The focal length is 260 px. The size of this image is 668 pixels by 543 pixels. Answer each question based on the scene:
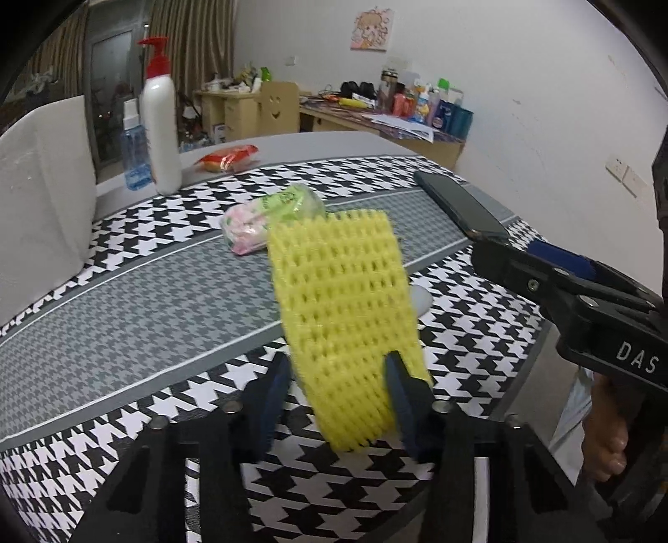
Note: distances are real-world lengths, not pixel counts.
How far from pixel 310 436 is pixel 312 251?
0.089m

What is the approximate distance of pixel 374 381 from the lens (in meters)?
0.111

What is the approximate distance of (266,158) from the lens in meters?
0.335

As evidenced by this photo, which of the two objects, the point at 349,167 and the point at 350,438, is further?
the point at 349,167

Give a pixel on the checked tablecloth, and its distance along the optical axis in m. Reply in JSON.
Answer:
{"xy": [125, 293], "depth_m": 0.146}

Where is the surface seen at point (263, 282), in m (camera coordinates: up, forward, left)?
(0.006, 0.173, 0.050)

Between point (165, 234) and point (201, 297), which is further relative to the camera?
point (165, 234)

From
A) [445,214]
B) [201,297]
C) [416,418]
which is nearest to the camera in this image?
[416,418]

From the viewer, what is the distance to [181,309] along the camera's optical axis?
0.147 m

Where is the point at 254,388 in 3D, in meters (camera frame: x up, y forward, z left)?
(-0.036, 0.088, 0.030)

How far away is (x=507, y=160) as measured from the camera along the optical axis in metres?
0.784

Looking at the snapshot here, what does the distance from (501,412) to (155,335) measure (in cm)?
22.4

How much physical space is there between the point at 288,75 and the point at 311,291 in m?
2.351

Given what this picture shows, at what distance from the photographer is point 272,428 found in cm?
8.1

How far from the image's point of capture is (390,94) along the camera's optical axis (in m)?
0.904

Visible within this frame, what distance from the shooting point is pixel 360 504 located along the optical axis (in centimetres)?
8.9

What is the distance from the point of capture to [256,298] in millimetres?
163

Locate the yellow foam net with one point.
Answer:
(347,301)

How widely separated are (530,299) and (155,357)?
0.194 m
